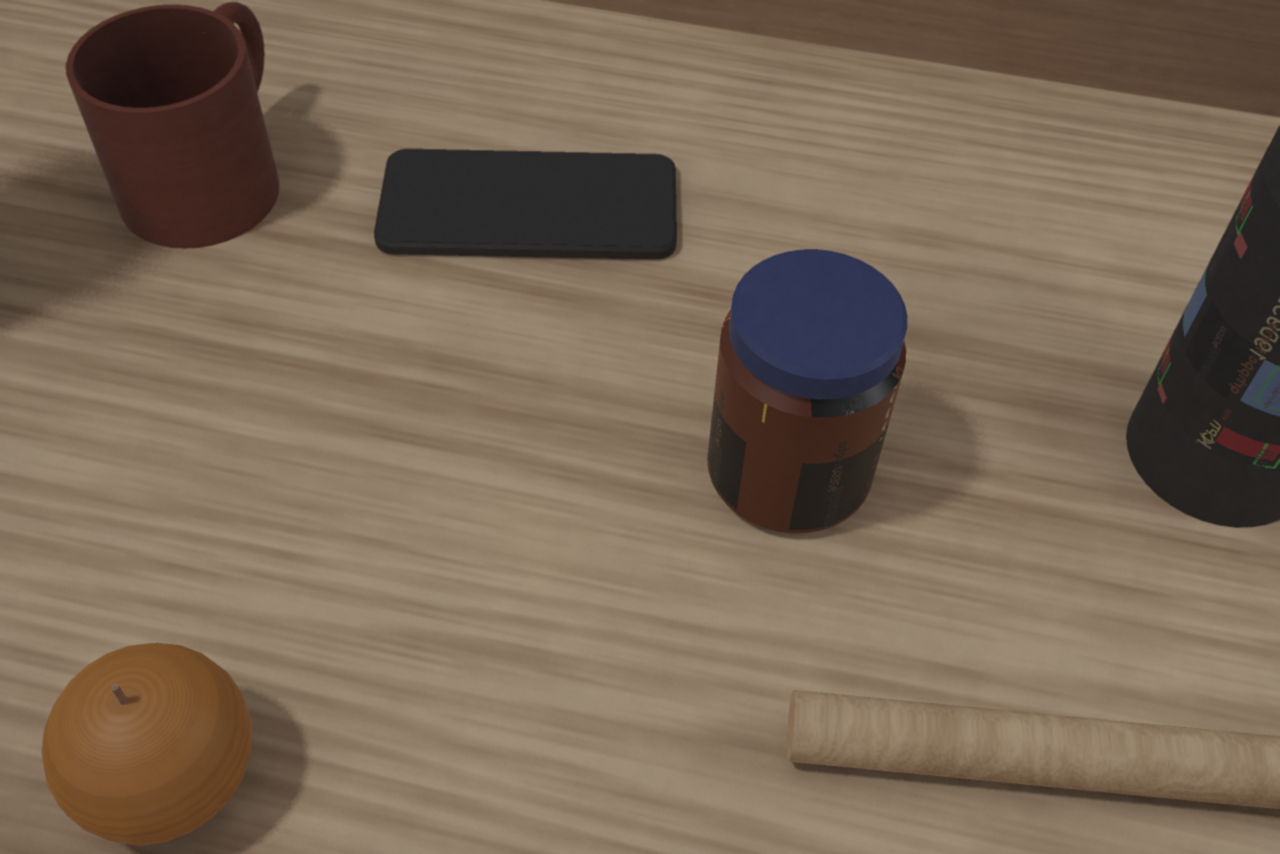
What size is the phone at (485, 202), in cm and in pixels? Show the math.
True span ≈ 14.3 cm
Opposite edges: (379, 201), (675, 206)
Apparent span = √((675 - 379)² + (206 - 201)²) = 296 px
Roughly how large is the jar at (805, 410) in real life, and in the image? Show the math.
True span ≈ 11.2 cm
Opposite edges: (792, 532), (823, 250)
Apparent span = √((823 - 792)² + (532 - 250)²) = 284 px
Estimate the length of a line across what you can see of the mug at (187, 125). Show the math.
True span ≈ 7.5 cm
Opposite edges: (90, 136), (263, 117)
Apparent span = √((263 - 90)² + (136 - 117)²) = 174 px
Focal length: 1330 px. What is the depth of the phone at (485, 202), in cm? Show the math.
Distance = focal length · true span / apparent span = 1330 · 14.3 / 296 = 64.3 cm
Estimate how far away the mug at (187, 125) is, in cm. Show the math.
Distance = focal length · true span / apparent span = 1330 · 7.5 / 174 = 57.3 cm
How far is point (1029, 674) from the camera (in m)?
0.503
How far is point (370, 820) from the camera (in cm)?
46.2
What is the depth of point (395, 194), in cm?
64.4
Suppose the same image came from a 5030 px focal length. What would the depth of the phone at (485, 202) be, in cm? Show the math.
Distance = focal length · true span / apparent span = 5030 · 14.3 / 296 = 243.0 cm
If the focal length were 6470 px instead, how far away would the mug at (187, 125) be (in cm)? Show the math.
Distance = focal length · true span / apparent span = 6470 · 7.5 / 174 = 278.9 cm
